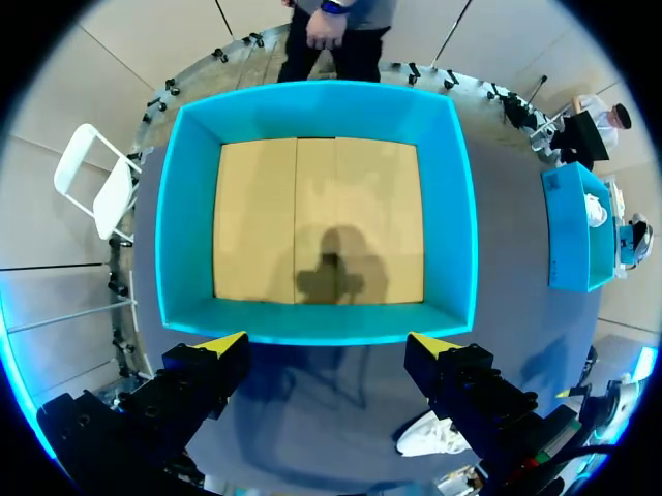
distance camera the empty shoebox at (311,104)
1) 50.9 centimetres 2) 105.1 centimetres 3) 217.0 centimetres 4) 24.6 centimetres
4)
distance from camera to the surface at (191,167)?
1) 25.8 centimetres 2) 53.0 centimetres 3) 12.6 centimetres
1)
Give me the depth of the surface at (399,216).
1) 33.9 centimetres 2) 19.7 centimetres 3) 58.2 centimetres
1)
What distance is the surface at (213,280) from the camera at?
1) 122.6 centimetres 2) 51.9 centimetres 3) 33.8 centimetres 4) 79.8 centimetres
3)
